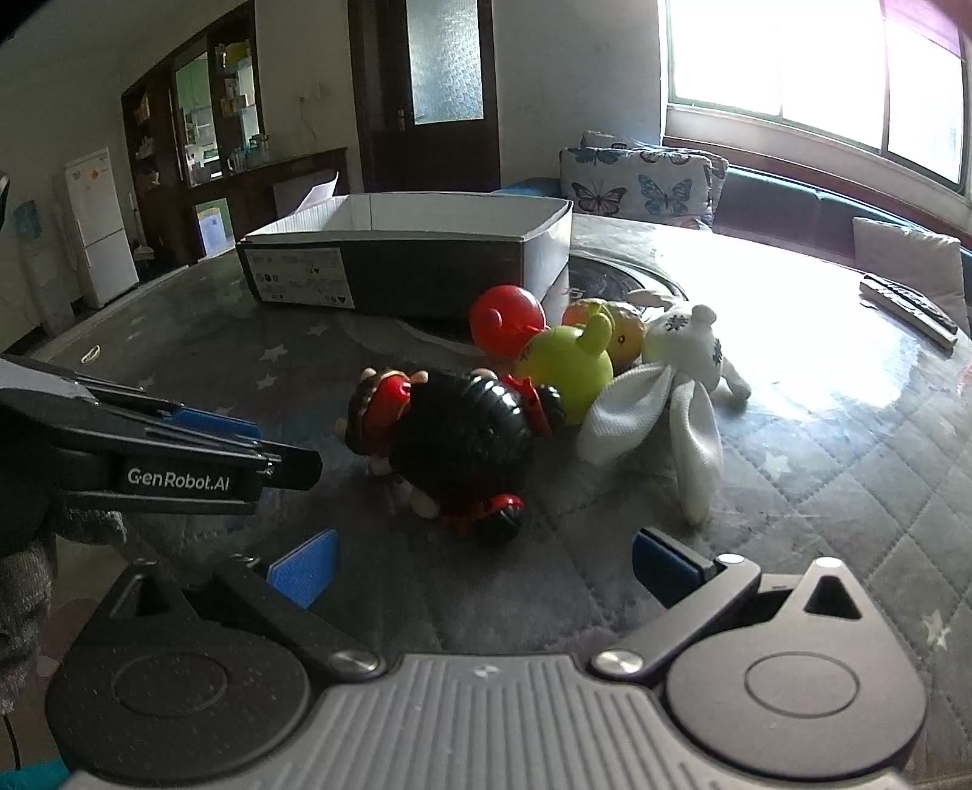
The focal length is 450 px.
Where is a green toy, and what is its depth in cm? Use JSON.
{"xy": [565, 358], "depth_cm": 19.5}
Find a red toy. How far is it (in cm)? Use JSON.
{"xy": [508, 316], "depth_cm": 25.9}
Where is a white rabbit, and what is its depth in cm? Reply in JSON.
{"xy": [683, 363], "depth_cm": 20.2}
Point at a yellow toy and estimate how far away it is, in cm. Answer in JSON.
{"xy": [629, 327], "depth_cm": 24.0}
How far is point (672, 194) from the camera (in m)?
1.406
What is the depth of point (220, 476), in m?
0.115
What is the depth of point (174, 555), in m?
0.165
